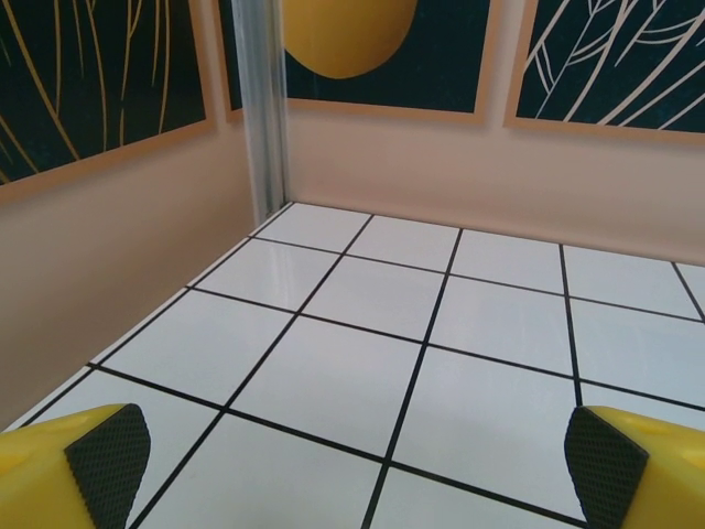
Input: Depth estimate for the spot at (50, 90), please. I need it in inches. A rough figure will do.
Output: 11 in
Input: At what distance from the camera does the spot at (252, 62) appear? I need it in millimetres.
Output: 468 mm
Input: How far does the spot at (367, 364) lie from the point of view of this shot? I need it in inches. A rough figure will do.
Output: 11 in
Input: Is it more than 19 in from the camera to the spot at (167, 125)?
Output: Nope
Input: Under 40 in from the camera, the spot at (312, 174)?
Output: Yep
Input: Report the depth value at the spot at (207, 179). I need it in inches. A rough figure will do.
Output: 18 in
